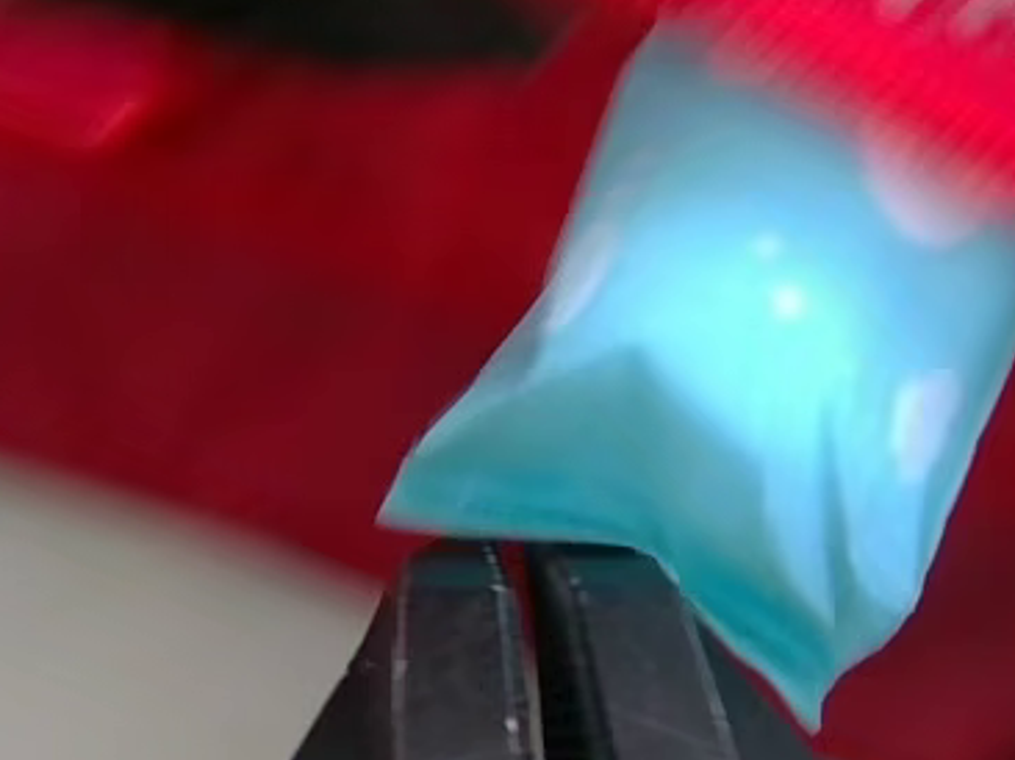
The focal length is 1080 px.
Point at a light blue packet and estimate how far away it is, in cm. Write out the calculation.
Location: (752, 364)
Edges: (543, 280), (960, 488)
Size in the image = √((960 - 543)² + (488 - 280)²) = 466 px
Real size ≈ 4.1 cm
Depth = focal length × real size / size in the image = 1080 × 4.1 / 466 = 9.5 cm
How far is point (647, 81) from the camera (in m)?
0.09
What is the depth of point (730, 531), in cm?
8.7
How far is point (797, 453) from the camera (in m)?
0.09
